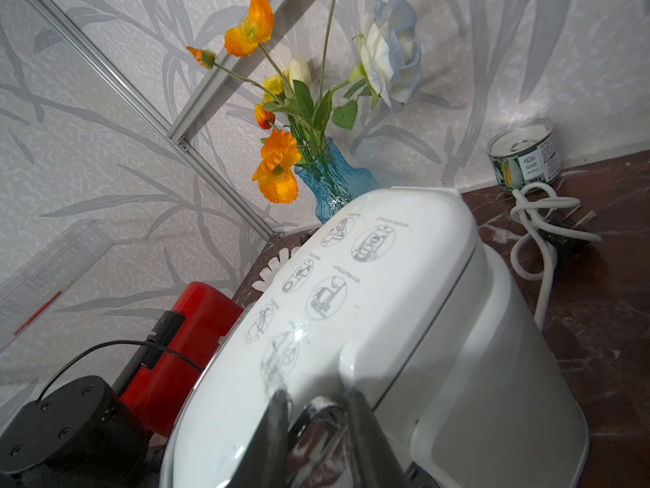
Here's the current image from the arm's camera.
In terms of distance to the camera, between the surface at [367, 387] and the surface at [614, 123] the larger belongs to the surface at [614, 123].
The surface at [558, 79] and the surface at [629, 459] sit about 38 cm from each other.
Looking through the camera, the surface at [629, 459] is about 20 cm away.
Along the camera's viewing axis, the surface at [501, 107] is 40 cm out.
When the surface at [558, 79] and the surface at [62, 463] are compared by distance to the camera, the closer is the surface at [62, 463].
The range from the camera to the surface at [358, 387] is 9 cm.
The actual distance between the surface at [501, 107] and the surface at [614, 123] is close to 13 cm.
